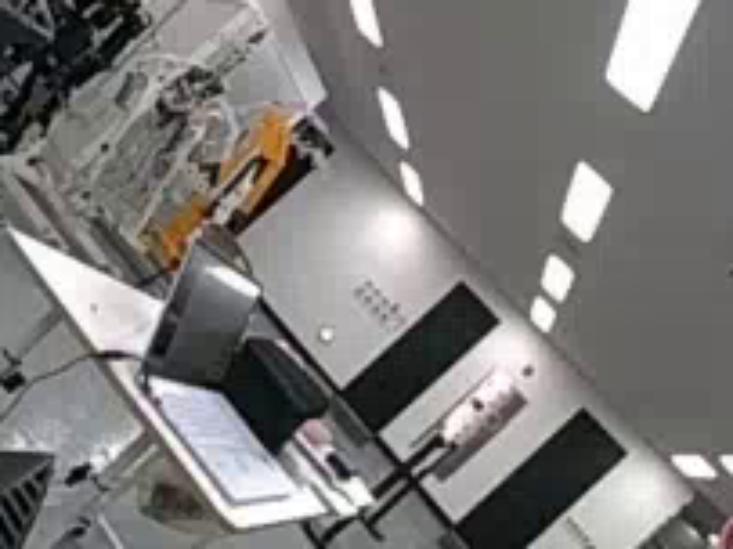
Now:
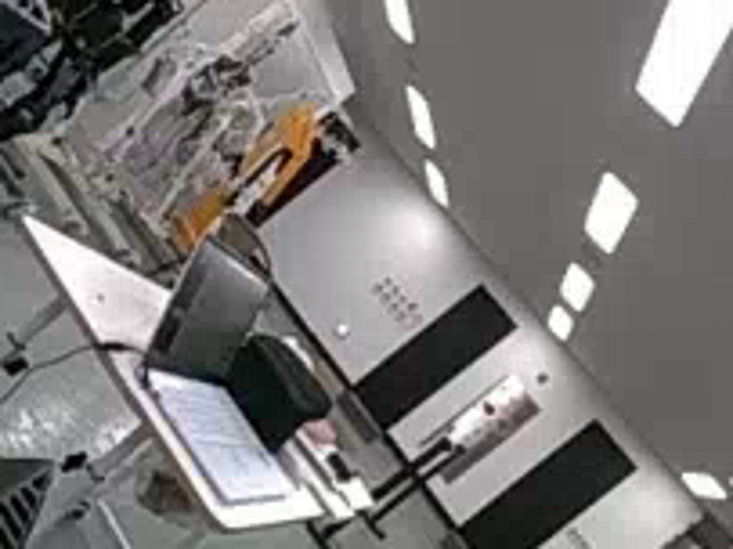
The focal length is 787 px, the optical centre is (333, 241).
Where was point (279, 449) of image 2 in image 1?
[280, 451]
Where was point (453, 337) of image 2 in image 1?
[437, 336]
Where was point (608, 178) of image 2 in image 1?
[582, 168]
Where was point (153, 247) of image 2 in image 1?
[133, 262]
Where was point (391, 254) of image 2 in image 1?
[371, 257]
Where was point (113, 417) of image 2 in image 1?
[106, 433]
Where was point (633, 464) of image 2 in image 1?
[623, 449]
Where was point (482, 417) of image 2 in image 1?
[471, 413]
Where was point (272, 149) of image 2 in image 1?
[248, 157]
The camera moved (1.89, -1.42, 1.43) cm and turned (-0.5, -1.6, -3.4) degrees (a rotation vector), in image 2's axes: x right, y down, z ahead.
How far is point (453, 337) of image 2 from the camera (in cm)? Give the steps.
Same point in image 1: (437, 336)
Lens distortion: small
Corrected for the turn = (437, 336) rotated by (0.5, 1.6, 3.4) degrees = (454, 336)
Parallax in x = 454 - 453 = 1 px, too small to triangulate
Depth ≈ 858.8 cm
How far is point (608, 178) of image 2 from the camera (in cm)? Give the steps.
Same point in image 1: (582, 168)
Lens distortion: small
Corrected for the turn = (582, 168) rotated by (0.5, 1.6, 3.4) degrees = (611, 176)
Parallax in x = 611 - 608 = 3 px, too small to triangulate
Depth ≈ 489.6 cm
